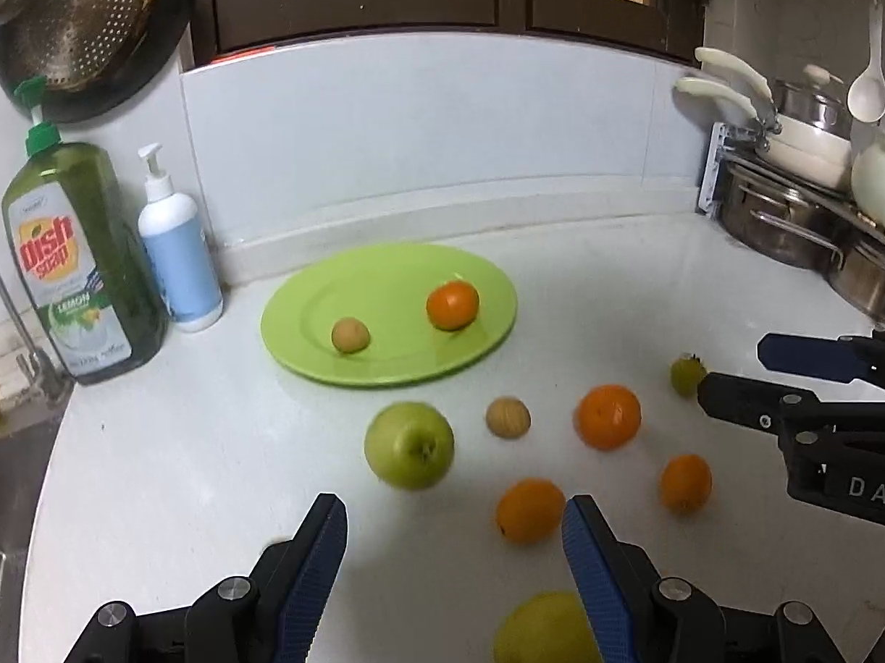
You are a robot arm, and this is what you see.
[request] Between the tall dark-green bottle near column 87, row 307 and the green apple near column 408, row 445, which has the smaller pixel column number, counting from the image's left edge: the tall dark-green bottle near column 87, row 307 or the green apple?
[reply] The tall dark-green bottle
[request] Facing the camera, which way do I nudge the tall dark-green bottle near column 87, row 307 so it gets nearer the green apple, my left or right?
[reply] Left
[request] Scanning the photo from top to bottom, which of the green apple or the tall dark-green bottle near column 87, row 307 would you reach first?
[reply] The tall dark-green bottle
